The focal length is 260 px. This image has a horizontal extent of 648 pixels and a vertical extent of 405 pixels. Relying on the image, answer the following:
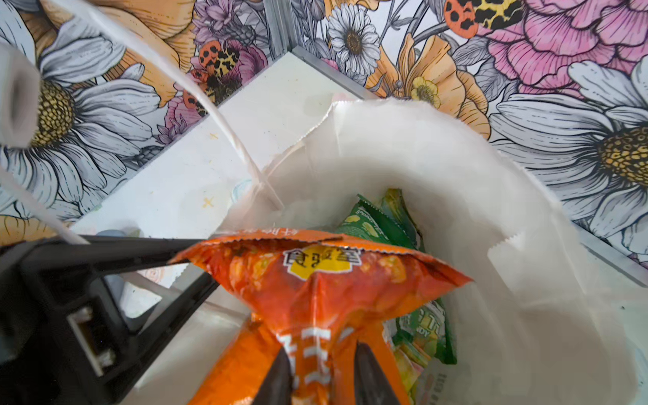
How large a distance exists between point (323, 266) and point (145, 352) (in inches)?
3.55

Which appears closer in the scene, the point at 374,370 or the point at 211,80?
the point at 374,370

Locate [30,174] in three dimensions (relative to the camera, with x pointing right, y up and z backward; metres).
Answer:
(-0.475, 0.043, -0.414)

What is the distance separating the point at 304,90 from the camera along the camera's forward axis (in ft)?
1.754

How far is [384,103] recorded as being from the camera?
16.1cm

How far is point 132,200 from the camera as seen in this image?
0.459 metres

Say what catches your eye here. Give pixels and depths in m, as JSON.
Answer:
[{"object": "crinkly orange foil packet", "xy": [321, 283], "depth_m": 0.094}]

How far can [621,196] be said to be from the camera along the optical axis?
328mm

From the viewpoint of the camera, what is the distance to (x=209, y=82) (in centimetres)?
55.3

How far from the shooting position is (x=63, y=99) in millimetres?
395

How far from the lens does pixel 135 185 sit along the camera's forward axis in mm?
471

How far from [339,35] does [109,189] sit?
54.3 cm

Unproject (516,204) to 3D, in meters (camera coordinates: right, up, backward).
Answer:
(0.104, -0.001, -0.138)

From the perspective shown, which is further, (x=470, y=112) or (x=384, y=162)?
(x=470, y=112)

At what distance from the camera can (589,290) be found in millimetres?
111

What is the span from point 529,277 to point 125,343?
7.92 inches

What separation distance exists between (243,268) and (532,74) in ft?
1.288

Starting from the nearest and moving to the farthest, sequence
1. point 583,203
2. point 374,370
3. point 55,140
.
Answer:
point 374,370 → point 583,203 → point 55,140
